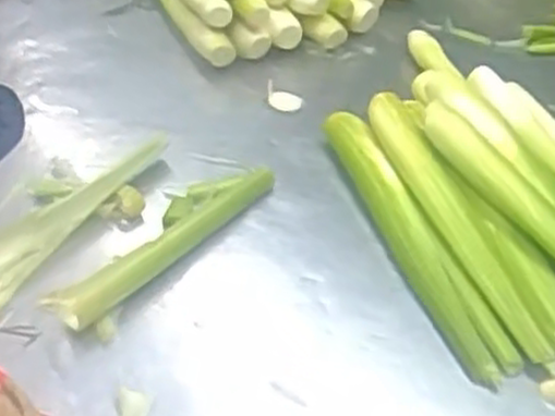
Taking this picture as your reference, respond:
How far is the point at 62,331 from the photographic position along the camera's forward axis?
0.631 metres

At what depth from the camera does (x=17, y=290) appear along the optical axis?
2.134ft

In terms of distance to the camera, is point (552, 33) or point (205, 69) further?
point (552, 33)

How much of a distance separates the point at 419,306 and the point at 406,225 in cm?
7.6

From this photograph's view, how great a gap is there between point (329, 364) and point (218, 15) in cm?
41.5

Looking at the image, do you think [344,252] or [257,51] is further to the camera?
[257,51]

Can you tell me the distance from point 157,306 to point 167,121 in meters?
0.237

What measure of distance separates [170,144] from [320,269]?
20.2 cm

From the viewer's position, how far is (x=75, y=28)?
93.4 cm

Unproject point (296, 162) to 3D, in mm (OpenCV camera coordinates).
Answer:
(17, -43, 816)

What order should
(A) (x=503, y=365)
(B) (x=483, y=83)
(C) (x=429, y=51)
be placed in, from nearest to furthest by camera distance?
1. (A) (x=503, y=365)
2. (B) (x=483, y=83)
3. (C) (x=429, y=51)

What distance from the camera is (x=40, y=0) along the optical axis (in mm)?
969

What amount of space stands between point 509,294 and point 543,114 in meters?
0.236

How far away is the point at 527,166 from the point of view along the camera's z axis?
73.7cm

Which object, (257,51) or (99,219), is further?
(257,51)

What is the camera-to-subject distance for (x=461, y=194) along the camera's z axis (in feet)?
2.367

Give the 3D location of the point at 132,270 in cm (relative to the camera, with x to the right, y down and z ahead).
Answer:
(-11.6, 5.0, 68.5)

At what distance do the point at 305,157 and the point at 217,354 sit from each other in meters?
0.246

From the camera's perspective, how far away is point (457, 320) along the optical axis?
67.5 cm

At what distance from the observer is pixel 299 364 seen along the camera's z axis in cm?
65.1

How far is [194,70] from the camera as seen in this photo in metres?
0.905

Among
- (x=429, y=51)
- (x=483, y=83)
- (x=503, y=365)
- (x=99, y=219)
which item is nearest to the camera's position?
(x=503, y=365)

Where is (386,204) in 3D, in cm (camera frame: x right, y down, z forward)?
(9.4, -0.4, 74.4)
